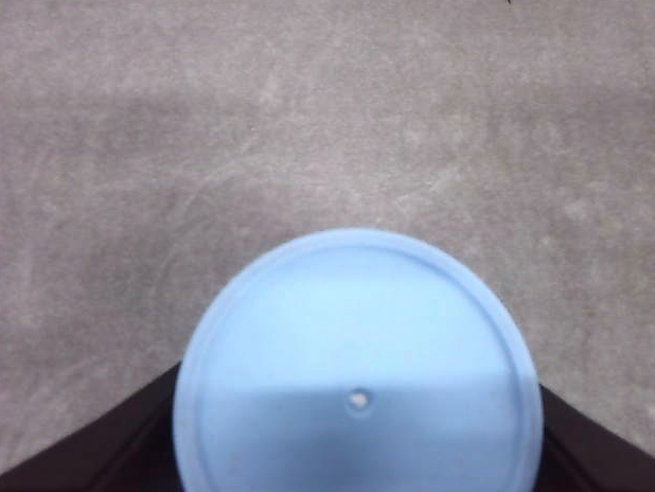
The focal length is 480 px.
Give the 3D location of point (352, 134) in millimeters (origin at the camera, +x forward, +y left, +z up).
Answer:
(213, -11, 50)

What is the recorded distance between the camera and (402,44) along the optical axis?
230 millimetres

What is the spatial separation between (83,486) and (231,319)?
0.099 ft

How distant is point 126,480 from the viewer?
6.9 cm

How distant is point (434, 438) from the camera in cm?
7.7

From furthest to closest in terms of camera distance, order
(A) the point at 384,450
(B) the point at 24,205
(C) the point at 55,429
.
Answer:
(B) the point at 24,205 → (C) the point at 55,429 → (A) the point at 384,450

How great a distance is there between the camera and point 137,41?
21.8 cm

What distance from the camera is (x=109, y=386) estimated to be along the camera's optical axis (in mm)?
175

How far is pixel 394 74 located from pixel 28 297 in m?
0.18

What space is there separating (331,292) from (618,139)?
0.20 metres

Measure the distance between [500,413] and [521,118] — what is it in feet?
0.59

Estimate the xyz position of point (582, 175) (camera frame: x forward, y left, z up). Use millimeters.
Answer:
(216, -116, 32)

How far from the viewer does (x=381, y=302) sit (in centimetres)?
8.3

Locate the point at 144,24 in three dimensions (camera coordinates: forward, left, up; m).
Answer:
(0.221, 0.082, 0.100)

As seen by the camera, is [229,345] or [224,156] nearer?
[229,345]

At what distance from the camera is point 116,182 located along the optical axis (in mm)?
198

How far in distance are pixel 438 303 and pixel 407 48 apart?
0.18m

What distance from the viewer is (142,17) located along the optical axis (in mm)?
222

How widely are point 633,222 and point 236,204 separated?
0.570 ft

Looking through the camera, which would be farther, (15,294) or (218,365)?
(15,294)

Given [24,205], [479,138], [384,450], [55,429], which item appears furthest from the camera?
[479,138]

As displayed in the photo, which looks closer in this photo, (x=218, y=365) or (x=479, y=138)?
(x=218, y=365)

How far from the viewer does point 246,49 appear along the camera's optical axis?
22.2cm
